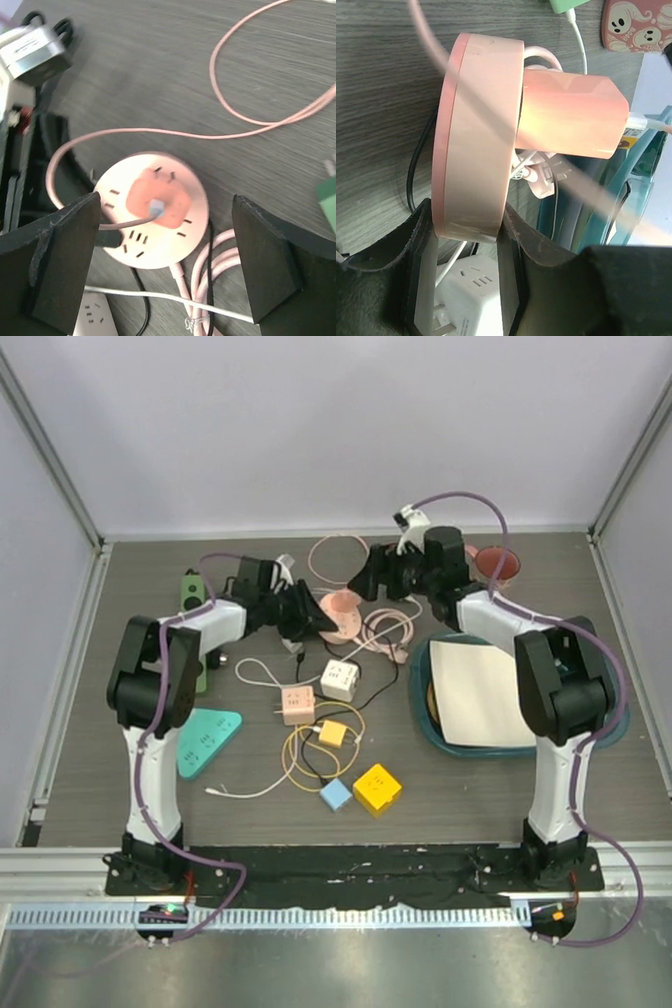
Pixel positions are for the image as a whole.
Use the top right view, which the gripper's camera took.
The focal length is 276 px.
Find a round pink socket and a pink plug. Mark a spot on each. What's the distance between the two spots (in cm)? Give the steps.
Round pink socket: pixel (472, 126), depth ≈ 9.4 cm
Pink plug: pixel (569, 112), depth ≈ 11.0 cm
Gap in the image plane ≈ 4.0 cm
Depth gap = 11.0 − 9.4 = 1.6 cm
Distance = √(gap in the image plane² + depth gap²) = √(4.0² + 1.6²) = 4.3 cm
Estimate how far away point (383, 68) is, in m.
0.133
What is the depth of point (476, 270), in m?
0.211
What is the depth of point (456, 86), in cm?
9.6
